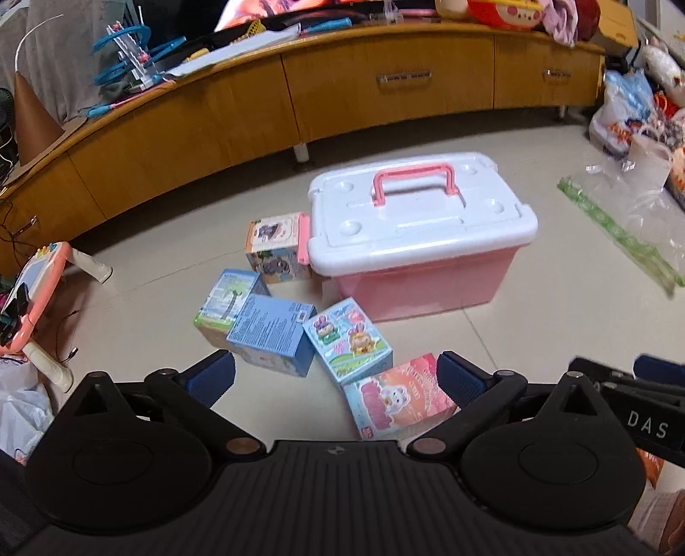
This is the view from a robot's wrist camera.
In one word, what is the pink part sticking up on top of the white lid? Handle
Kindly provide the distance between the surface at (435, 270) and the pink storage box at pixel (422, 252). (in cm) Around 5.6cm
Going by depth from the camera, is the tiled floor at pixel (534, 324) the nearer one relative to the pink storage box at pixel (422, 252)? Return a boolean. False
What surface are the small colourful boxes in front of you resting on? A light tiled floor
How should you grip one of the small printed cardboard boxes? Grip it gently by opposite sides so the cardboard isn't crushed.
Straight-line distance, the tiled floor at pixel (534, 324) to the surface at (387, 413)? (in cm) Around 28.3cm
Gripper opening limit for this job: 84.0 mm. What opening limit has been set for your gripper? 84.0 mm
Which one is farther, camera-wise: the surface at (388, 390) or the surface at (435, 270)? The surface at (435, 270)
